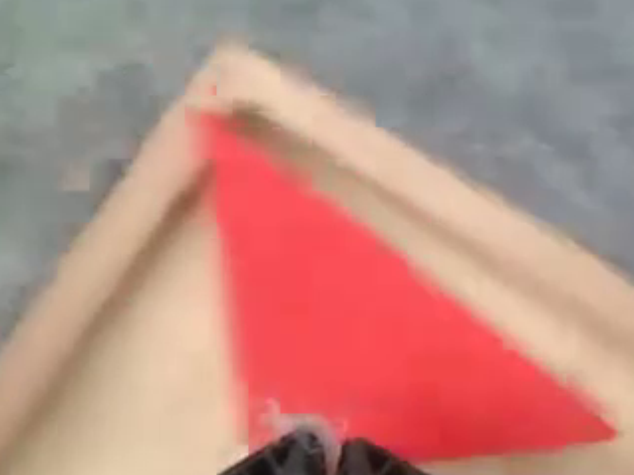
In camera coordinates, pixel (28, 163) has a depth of 0.182 metres.
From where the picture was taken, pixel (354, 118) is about 0.177 metres away.
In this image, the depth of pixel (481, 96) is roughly 0.188 metres.
